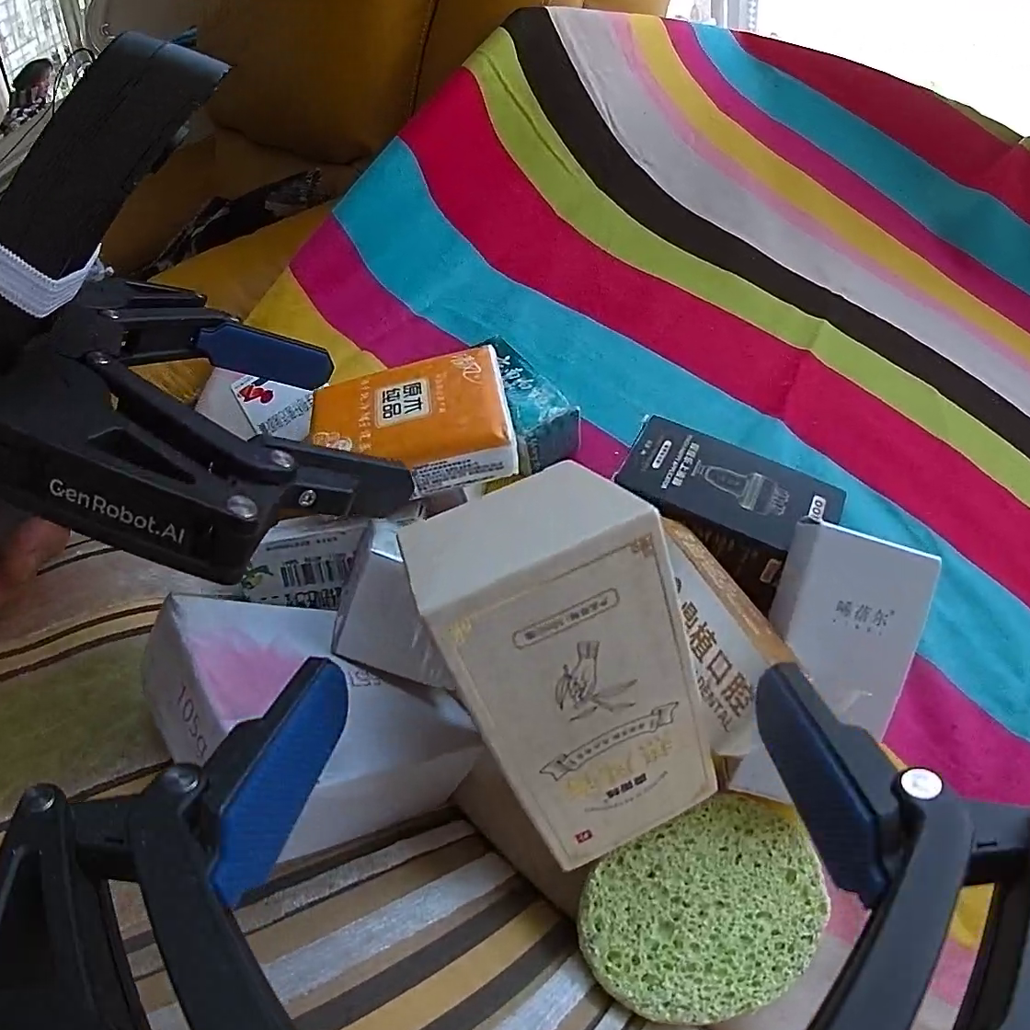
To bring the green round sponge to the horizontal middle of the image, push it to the left.
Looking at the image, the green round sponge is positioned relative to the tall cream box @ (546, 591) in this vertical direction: down.
